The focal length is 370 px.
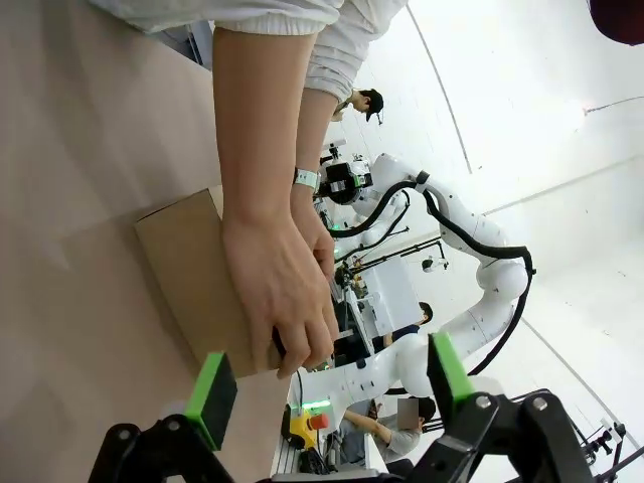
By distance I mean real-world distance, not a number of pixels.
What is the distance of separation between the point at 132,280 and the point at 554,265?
4.92 metres

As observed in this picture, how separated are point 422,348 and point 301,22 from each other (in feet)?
2.67

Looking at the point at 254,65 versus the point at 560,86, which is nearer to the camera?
the point at 254,65

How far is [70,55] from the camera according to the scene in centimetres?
24.6

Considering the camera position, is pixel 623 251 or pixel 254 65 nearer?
pixel 254 65

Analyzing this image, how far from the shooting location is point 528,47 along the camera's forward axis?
135.35 inches

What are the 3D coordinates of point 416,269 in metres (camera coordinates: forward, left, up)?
(4.218, -1.102, -0.265)

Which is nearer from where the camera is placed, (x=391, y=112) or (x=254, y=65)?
(x=254, y=65)

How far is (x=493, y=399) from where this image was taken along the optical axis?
93 millimetres

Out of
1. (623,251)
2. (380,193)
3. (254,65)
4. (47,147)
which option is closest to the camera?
(47,147)

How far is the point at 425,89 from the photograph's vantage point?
374.0cm

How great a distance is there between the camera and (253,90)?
10.48 inches

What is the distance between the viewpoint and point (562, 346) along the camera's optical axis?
2.88 metres

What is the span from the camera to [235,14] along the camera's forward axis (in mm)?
245

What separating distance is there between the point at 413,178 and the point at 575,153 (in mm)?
4172

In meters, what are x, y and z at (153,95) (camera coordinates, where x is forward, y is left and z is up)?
(0.409, 0.219, 0.196)

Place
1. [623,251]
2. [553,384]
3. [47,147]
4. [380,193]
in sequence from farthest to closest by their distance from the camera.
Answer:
[623,251] → [553,384] → [380,193] → [47,147]

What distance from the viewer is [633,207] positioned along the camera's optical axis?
3.73m

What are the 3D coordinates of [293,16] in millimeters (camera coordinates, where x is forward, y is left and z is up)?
(256, 24, 187)

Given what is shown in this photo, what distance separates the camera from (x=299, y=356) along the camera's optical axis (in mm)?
317

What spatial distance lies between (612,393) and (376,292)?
2.18 m

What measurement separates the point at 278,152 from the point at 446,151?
4.01 m

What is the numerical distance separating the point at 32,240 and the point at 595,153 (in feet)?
17.05
